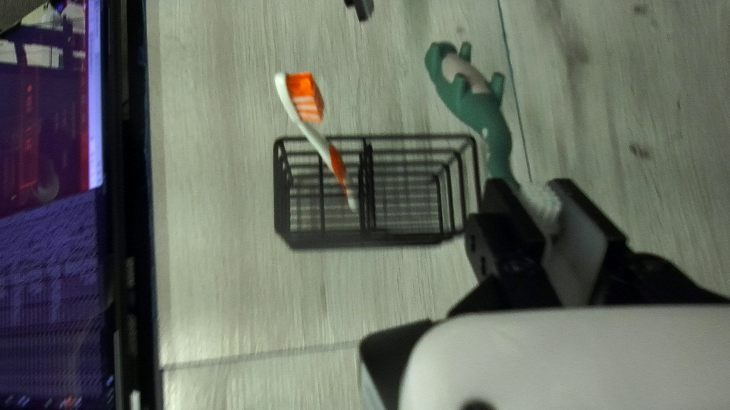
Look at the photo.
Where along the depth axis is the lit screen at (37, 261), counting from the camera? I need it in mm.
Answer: 365 millimetres
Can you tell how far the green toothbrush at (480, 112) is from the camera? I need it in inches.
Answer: 7.9 inches
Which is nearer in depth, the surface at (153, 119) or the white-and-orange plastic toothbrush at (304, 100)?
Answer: The white-and-orange plastic toothbrush at (304, 100)
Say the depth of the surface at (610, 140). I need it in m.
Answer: 0.394 metres
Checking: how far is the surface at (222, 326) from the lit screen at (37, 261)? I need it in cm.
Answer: 17.3 centimetres
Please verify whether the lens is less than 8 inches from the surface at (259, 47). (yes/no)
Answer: No
